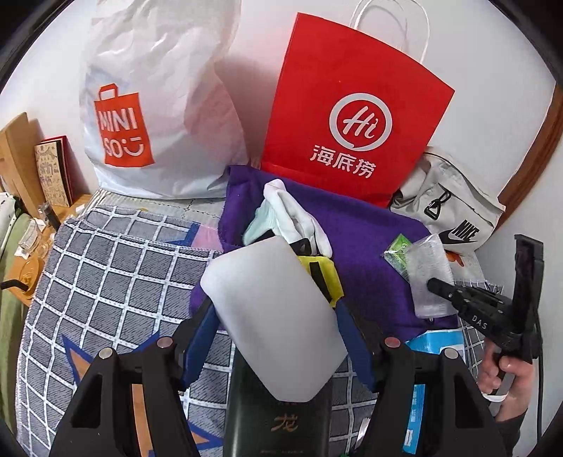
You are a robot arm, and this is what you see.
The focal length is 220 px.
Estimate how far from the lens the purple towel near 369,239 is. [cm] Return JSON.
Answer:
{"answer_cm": 32.4}
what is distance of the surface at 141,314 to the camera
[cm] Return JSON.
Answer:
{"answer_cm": 18.7}
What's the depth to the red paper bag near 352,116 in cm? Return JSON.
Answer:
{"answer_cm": 22.5}
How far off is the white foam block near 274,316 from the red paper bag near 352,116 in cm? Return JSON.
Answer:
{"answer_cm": 24.9}
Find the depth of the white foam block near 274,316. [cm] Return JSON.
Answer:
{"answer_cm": 10.3}
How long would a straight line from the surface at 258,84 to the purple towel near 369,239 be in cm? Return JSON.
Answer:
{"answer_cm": 31.4}
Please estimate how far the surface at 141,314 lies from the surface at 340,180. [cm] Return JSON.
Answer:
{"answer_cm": 31.7}
